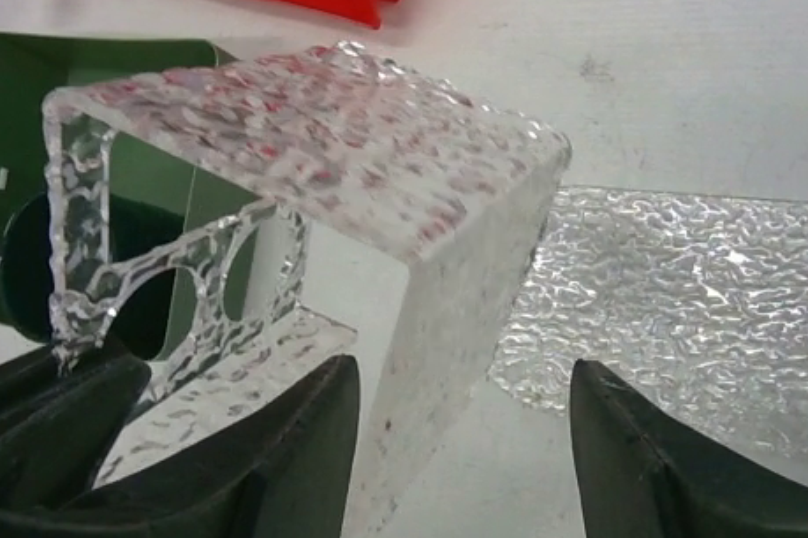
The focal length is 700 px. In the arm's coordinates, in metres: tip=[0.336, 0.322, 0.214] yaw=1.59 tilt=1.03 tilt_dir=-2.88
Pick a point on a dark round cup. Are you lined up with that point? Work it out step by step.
Dark round cup: at (145, 227)
Where the gripper would land if it went straight down: (625, 372)
Gap right in the picture ≈ -0.253 m
Gap up in the picture ≈ 0.079 m
Picture right, in the arm's axes = (cos(yaw), sin(yaw)) = (cos(1.59), sin(1.59)) = (-0.019, 1.000)
Picture up, in the arm's axes = (-sin(yaw), cos(yaw)) = (-1.000, -0.019)
Move = gap right × picture right + gap up × picture up = -0.253 × (-0.019, 1.000) + 0.079 × (-1.000, -0.019) = (-0.074, -0.255) m
New position = tip + move = (0.336, 0.322) + (-0.074, -0.255) = (0.262, 0.067) m
Length of the move = √((-0.074)² + (-0.255)²) = 0.266 m
Lined up (within 0.02 m)? 0.266 ≥ 0.02, so no
